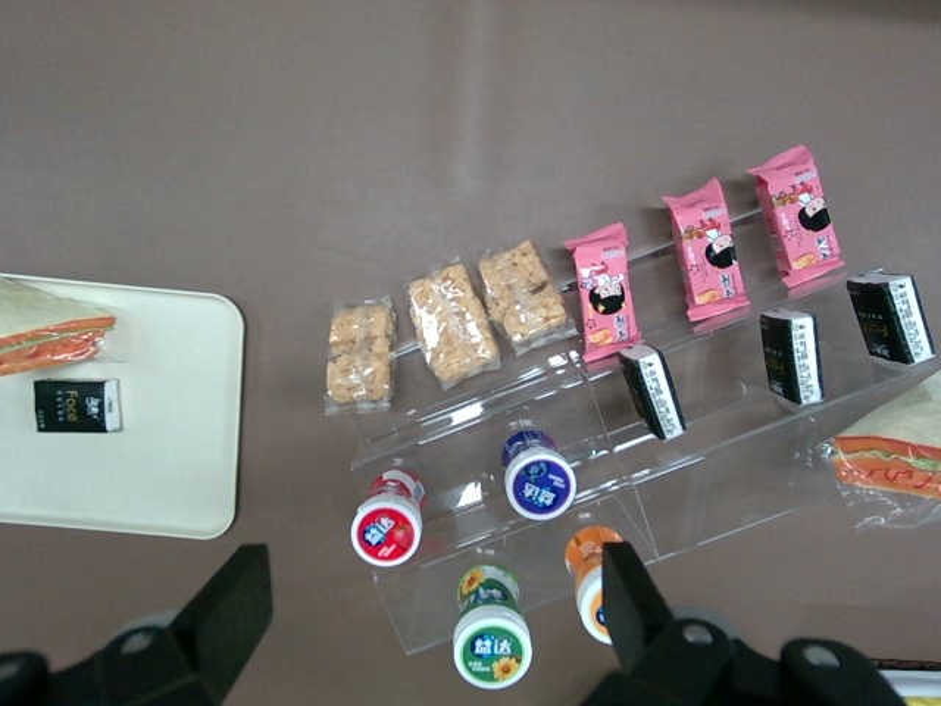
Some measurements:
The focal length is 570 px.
The distance separating the green gum seen at x=491, y=628 from the fingertips is 27.4 cm.
